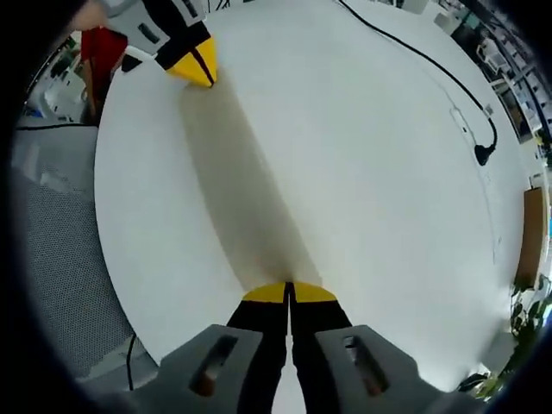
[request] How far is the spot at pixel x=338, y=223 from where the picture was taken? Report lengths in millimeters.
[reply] roughly 156 mm
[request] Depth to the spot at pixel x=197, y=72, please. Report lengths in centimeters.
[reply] roughly 12.0 cm
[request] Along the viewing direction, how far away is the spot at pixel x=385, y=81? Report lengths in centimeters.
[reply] roughly 17.7 cm
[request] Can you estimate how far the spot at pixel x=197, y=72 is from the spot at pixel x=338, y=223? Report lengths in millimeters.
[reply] roughly 191 mm
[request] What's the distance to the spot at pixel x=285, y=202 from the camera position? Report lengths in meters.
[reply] roughly 0.158 m
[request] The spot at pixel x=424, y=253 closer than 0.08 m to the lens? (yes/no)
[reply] no
